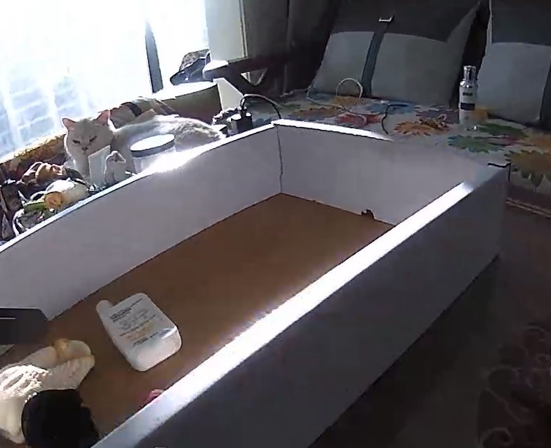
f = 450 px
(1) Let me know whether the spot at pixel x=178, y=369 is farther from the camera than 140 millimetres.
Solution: yes
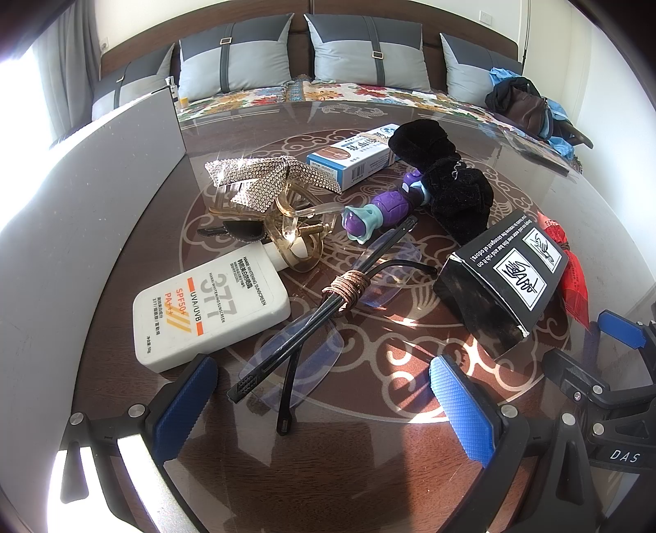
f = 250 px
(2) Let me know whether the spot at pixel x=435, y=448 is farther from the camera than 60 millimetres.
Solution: yes
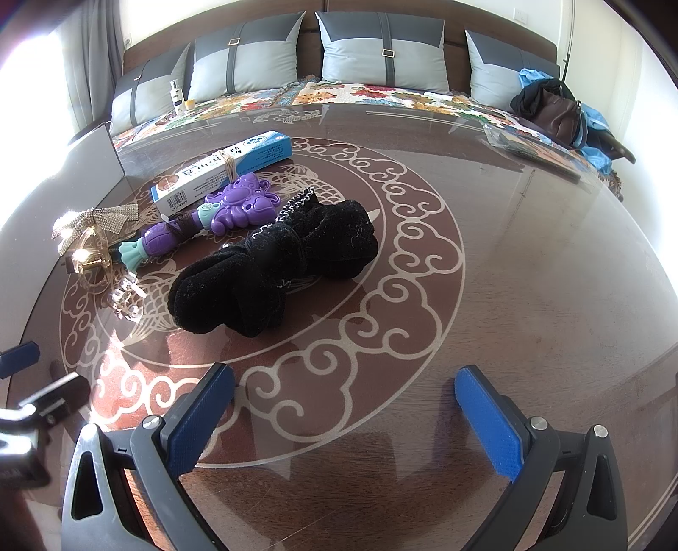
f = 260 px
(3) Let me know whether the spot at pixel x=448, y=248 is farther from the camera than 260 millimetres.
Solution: no
